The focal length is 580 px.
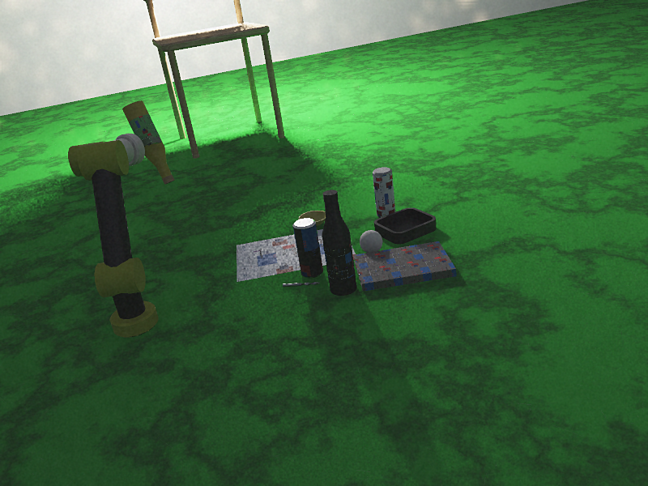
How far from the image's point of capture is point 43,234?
184.7 cm

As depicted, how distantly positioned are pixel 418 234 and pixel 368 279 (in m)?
0.257

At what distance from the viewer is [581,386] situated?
0.914 metres

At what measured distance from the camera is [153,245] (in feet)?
5.415

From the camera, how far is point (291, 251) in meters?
1.491

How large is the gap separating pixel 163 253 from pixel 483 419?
39.92 inches

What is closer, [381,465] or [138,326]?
[381,465]

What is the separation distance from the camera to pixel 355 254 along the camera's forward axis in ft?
4.546

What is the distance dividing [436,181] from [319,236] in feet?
1.543

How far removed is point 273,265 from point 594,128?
133.2 centimetres

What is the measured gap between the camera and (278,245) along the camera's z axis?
60.33 inches

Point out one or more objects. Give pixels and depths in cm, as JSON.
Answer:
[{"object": "bottle", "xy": [338, 248], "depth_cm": 121.0}, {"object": "tray", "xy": [405, 225], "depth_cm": 153.1}, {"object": "ball", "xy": [370, 241], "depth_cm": 138.7}]

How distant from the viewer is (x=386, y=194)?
1561 millimetres

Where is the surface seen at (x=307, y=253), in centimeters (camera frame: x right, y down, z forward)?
(-3.8, 2.5, 131.8)

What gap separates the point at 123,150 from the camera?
123.1cm

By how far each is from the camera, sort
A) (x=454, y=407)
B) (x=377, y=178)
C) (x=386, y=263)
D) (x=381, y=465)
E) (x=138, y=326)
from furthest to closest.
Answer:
(x=377, y=178) → (x=386, y=263) → (x=138, y=326) → (x=454, y=407) → (x=381, y=465)

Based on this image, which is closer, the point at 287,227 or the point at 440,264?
the point at 440,264

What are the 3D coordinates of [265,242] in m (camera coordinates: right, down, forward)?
(-0.159, -0.001, 1.562)
